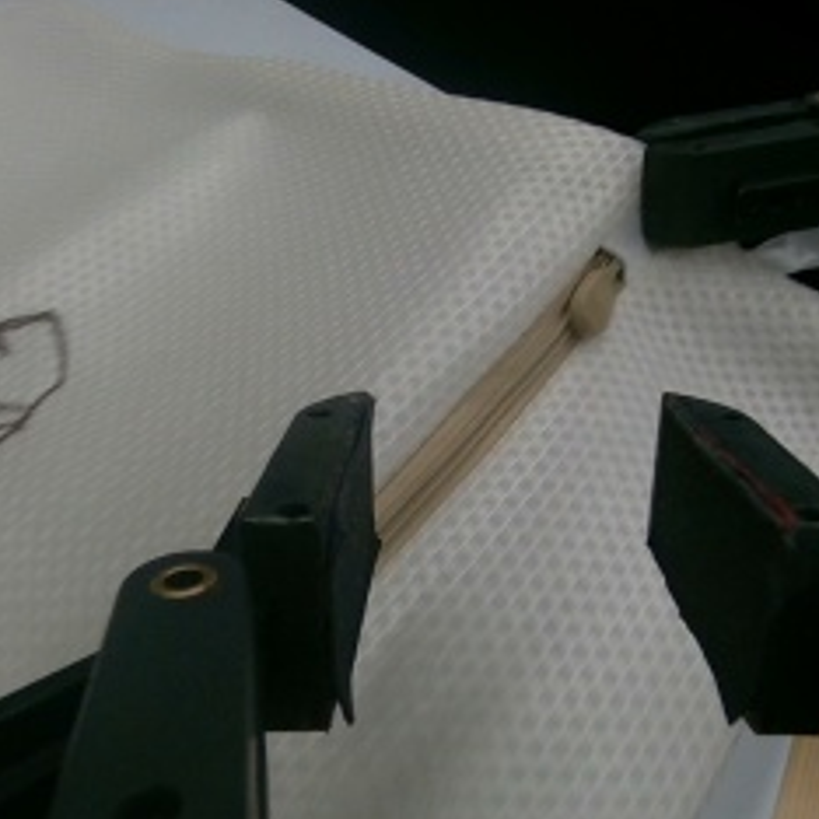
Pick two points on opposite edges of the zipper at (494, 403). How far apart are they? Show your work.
Real size ≈ 1.2 cm
Endpoints: (472, 383), (514, 421)
Size in the image = √((514 - 472)² + (421 - 383)²) = 57 px
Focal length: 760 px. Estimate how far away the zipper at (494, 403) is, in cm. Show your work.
Distance = focal length · real size / size in the image = 760 · 1.2 / 57 = 16.0 cm
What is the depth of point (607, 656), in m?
0.144
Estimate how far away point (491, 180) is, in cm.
18.3
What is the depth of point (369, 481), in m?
0.097
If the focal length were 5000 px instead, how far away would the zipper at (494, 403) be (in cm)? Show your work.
Distance = focal length · real size / size in the image = 5000 · 1.2 / 57 = 105.3 cm
